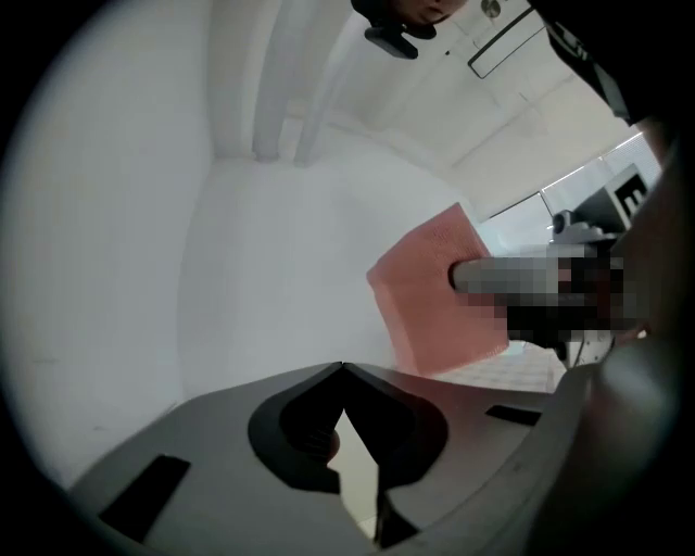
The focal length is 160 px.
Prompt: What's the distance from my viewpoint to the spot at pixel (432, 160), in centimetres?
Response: Close to 193.0 cm.

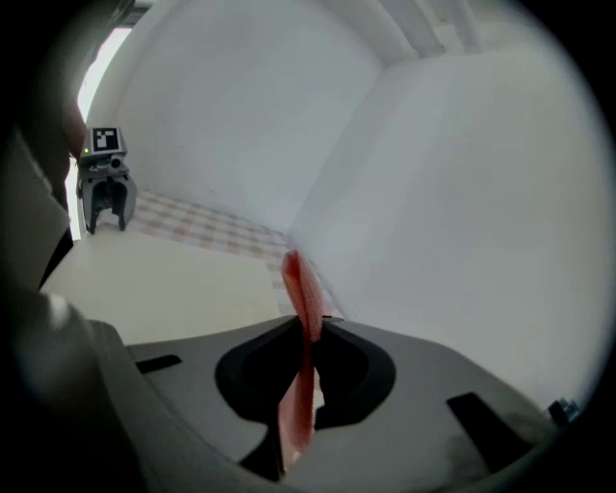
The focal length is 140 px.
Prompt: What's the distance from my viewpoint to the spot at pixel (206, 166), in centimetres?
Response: Close to 45.4 cm.

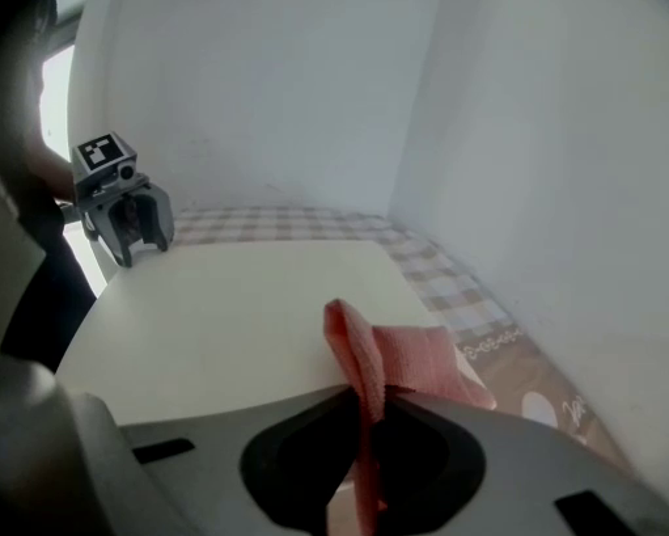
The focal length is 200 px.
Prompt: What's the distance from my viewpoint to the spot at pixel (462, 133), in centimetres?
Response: Close to 35.8 cm.

